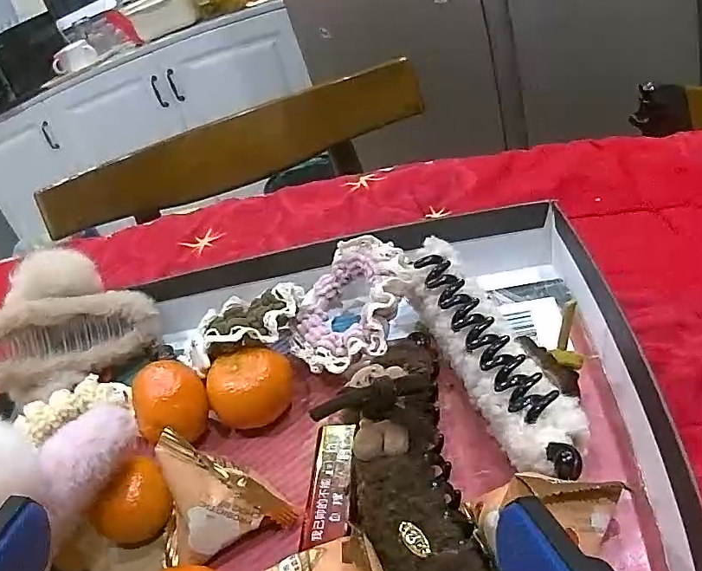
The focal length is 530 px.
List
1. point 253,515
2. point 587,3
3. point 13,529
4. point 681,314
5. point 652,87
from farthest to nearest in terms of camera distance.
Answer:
point 587,3, point 652,87, point 681,314, point 253,515, point 13,529

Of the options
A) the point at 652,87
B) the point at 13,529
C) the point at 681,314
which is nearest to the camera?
the point at 13,529

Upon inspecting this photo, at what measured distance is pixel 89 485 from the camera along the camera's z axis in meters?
0.16

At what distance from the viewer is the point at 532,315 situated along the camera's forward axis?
0.789 feet

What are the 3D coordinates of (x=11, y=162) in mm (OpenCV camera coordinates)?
(-1175, -474, 1581)

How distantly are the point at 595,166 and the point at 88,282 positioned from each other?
332 mm

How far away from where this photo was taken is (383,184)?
37.5 cm

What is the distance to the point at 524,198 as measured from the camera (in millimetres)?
323

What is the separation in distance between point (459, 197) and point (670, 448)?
225 mm

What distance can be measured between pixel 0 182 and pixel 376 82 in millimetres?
1667

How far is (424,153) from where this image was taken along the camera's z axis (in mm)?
1154

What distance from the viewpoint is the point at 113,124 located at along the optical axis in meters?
1.52

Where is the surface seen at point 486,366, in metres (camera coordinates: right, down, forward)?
(0.051, 0.029, 0.194)

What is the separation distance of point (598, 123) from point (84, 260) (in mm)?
1111

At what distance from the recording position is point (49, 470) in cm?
14.1

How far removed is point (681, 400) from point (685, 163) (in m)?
0.21

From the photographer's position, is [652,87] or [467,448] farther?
[652,87]

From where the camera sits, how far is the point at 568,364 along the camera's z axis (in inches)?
7.15

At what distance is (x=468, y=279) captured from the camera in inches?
8.86

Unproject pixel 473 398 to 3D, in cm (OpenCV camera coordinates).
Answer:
(4.8, 4.2, 19.9)

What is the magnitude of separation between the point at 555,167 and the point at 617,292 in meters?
0.13

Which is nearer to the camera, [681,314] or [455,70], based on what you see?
[681,314]

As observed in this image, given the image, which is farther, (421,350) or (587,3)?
(587,3)
